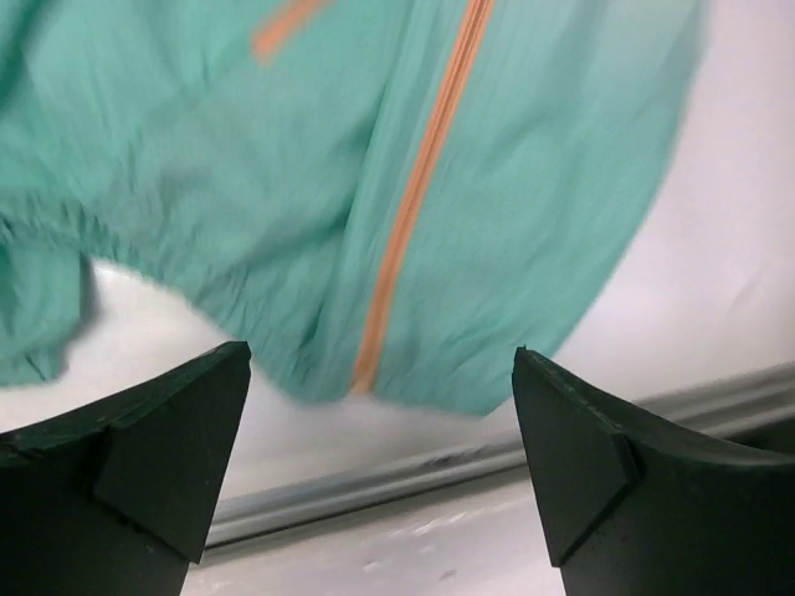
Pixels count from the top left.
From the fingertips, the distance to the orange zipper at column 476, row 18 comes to 0.200m.
